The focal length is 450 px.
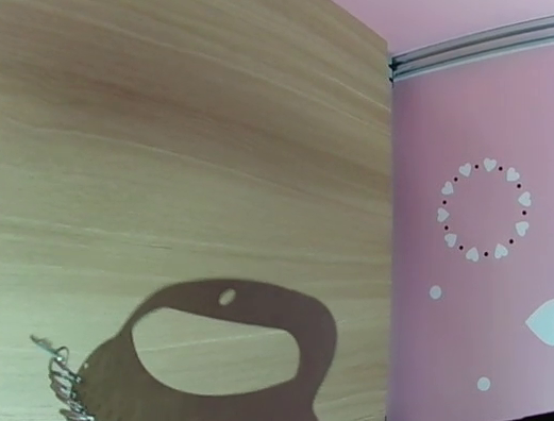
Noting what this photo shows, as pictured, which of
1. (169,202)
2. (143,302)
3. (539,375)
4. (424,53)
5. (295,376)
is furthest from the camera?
(424,53)

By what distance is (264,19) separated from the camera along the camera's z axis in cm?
55.0

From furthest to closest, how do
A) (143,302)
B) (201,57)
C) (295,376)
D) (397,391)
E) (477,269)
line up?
1. (397,391)
2. (477,269)
3. (295,376)
4. (201,57)
5. (143,302)

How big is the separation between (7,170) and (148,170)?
5.51 inches

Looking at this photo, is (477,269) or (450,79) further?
(450,79)

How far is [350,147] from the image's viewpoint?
2.120ft

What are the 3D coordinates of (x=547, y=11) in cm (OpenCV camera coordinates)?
(45.1, -35.8, 59.6)

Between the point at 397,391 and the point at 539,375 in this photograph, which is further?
the point at 397,391

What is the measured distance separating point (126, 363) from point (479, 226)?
571 millimetres

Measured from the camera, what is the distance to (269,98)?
54.2 centimetres

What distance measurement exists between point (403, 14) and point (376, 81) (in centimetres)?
13.2

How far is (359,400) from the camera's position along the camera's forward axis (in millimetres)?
598

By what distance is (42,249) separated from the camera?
33.2 centimetres

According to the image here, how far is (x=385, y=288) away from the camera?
26.47 inches

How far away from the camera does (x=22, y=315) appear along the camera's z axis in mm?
311

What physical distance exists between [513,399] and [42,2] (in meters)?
0.802

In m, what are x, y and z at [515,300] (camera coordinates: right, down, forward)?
(0.368, 0.132, 0.611)

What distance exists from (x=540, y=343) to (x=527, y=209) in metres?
0.211

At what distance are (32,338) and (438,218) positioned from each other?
64.3 cm

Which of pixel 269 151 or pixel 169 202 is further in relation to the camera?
pixel 269 151

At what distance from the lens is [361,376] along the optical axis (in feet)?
1.983

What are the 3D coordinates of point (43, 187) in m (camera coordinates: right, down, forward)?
(-0.198, -0.024, 0.338)

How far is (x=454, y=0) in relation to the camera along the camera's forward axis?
629 millimetres
